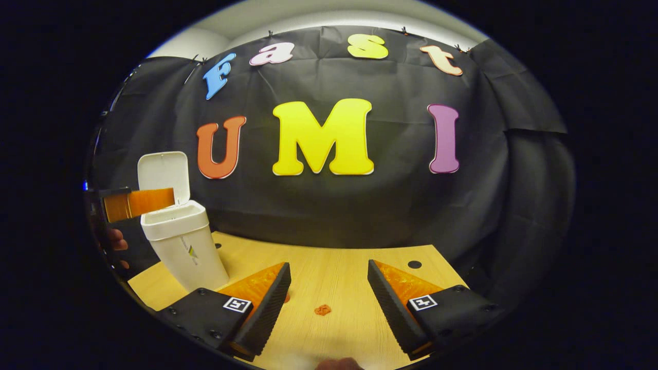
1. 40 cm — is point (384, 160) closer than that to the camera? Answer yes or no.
No.
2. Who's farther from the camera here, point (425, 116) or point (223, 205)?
Point (223, 205).
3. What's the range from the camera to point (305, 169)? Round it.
58 cm.
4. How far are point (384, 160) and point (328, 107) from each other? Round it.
29 cm.
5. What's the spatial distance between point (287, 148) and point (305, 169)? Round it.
11 cm.
